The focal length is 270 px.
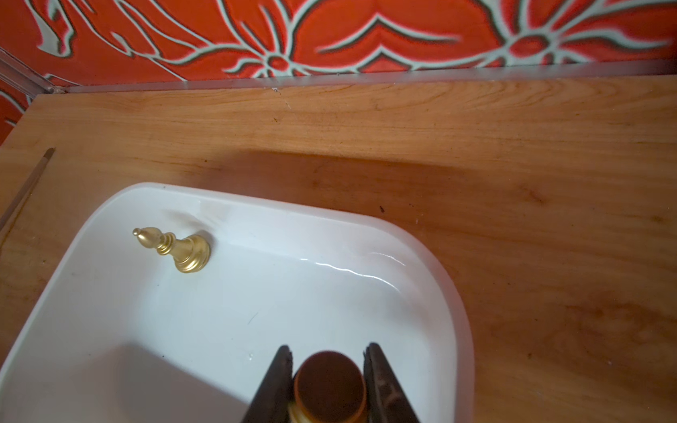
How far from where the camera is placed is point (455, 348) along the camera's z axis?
98 mm

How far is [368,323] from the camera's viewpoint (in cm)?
17.0

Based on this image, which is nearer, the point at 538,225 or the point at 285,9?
the point at 538,225

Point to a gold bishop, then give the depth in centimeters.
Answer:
(178, 248), 20.4 centimeters

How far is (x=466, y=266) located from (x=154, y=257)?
24.4 cm

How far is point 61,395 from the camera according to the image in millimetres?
175

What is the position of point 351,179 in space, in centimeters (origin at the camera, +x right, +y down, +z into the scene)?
(1.0, -2.4, 21.7)

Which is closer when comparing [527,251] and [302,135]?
[527,251]

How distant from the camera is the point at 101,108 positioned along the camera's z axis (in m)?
0.379

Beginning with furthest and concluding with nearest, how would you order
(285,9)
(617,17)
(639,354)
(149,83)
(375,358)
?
(149,83), (285,9), (617,17), (639,354), (375,358)

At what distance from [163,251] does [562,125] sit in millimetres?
295

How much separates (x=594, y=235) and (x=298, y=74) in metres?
0.282

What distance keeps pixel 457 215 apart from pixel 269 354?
0.500 feet

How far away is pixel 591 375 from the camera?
13.8 cm

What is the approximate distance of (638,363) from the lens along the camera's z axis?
13.6cm

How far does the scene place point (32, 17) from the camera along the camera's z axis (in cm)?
35.4

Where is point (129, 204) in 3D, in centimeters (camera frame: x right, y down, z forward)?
(-15.1, -0.5, 19.0)

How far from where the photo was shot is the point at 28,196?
34.5cm
